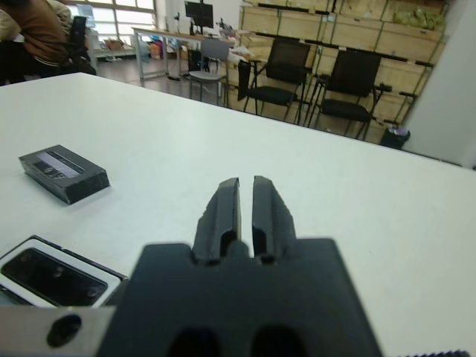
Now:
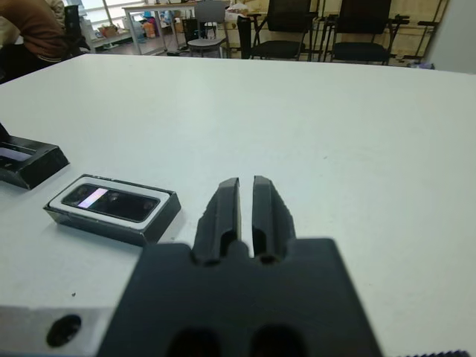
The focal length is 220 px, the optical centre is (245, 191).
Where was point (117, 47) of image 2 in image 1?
[119, 61]
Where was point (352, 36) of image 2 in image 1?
[339, 95]
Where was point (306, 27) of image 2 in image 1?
[300, 79]
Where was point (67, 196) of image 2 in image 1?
[8, 262]
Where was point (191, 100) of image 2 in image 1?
[175, 148]
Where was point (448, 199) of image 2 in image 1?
[404, 312]
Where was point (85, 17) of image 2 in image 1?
[93, 28]
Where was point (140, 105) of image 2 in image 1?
[121, 144]
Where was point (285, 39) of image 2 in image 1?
[280, 87]
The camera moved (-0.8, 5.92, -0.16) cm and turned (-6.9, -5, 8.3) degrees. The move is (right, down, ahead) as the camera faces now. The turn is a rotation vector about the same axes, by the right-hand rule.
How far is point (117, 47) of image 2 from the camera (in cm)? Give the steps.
Match in image 1: (119, 61)
Lens distortion: small
With the camera's turn undone = (119, 61) rotated by (6.9, 5, -8.3) degrees = (116, 50)
Shift in y = 50 − 47 = 3 px, too small to triangulate
Depth ≈ 355.6 cm
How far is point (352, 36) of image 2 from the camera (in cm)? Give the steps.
Match in image 1: (339, 95)
Lens distortion: small
With the camera's turn undone = (339, 95) rotated by (6.9, 5, -8.3) degrees = (351, 41)
Shift in y = 41 − 36 = 5 px, too small to triangulate
Depth ≈ 209.3 cm
